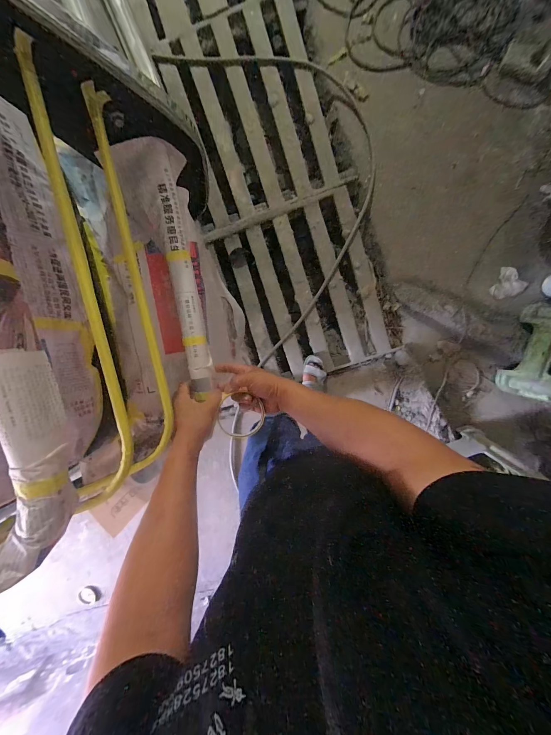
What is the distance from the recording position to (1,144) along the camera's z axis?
34.4 centimetres

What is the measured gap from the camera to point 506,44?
1055 millimetres

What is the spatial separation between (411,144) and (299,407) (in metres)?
1.328

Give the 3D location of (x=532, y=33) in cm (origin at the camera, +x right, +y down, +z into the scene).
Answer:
(97.2, -126.1, 102.3)

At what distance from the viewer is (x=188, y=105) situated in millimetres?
1161

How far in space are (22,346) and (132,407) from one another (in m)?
0.303

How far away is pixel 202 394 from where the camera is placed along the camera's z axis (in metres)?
0.481

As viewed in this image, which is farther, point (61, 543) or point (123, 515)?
point (61, 543)

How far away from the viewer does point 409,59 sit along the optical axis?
109.5cm

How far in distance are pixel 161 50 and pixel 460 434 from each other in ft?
6.811

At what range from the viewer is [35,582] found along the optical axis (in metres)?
1.512

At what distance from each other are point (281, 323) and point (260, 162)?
704mm

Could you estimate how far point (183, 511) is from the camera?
36.6 centimetres

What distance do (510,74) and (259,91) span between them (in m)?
1.015

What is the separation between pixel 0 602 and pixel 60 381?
2.060 meters

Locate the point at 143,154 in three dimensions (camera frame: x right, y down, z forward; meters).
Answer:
(-0.209, -0.338, 0.429)

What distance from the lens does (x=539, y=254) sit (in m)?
1.135

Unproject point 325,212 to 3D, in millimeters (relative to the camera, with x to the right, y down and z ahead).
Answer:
(213, -664, 1160)

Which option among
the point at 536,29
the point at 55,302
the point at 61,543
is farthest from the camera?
the point at 61,543

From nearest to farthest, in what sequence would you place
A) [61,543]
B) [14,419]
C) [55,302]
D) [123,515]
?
[14,419] < [55,302] < [123,515] < [61,543]

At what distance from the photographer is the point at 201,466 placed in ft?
4.282

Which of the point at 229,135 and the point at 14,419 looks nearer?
the point at 14,419
